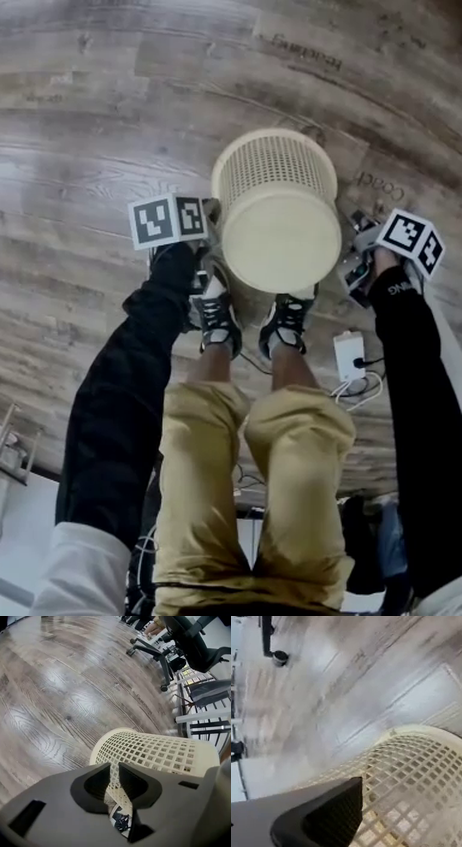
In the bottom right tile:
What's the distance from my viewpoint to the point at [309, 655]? 19.8 inches
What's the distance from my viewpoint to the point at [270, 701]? 35.7 inches
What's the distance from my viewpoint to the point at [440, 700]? 7.8 inches
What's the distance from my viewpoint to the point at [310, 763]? 22.3 inches
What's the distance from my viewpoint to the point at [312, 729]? 20.3 inches
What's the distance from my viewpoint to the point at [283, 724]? 29.3 inches
